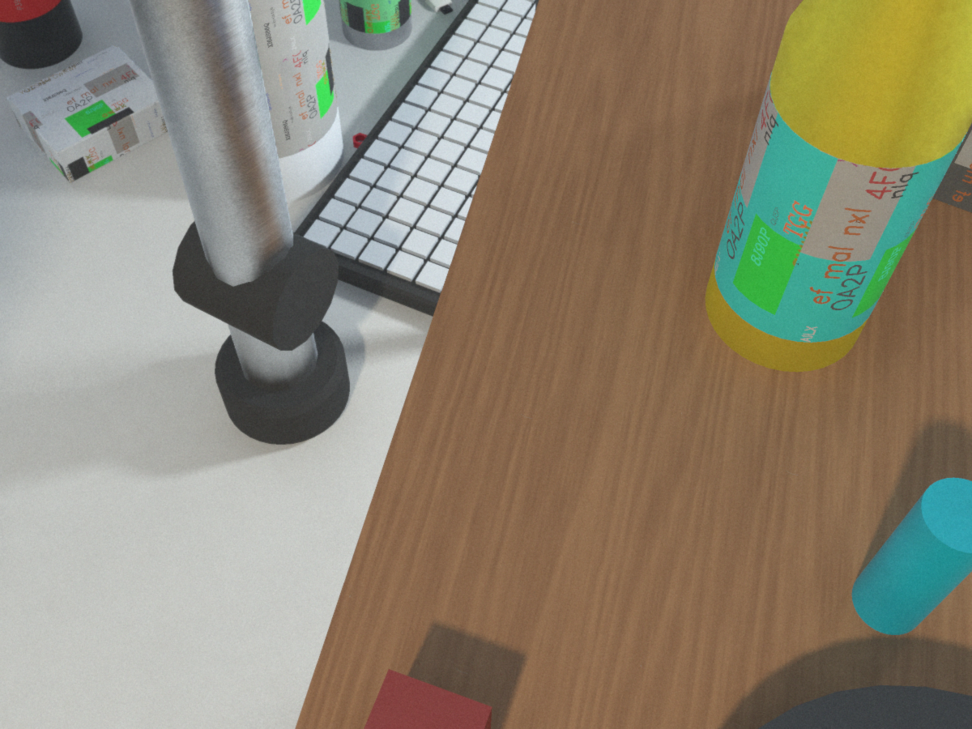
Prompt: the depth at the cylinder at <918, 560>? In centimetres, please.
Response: 23.2 centimetres

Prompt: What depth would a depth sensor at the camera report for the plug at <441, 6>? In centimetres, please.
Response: 78.0 centimetres

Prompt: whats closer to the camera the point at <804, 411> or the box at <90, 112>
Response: the point at <804, 411>

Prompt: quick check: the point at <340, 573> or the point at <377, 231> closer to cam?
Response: the point at <340, 573>

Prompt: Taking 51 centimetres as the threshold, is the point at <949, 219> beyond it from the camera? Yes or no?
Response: no

